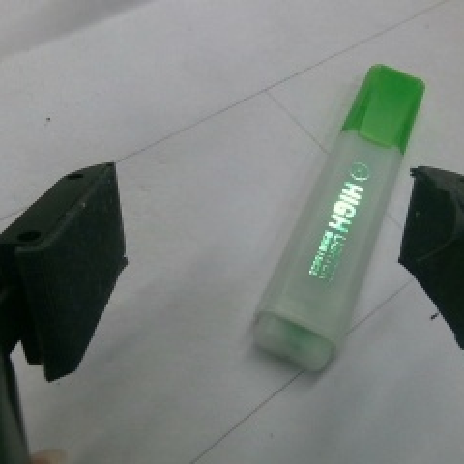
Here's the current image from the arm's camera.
- the green highlighter width estimate: 2.5 centimeters
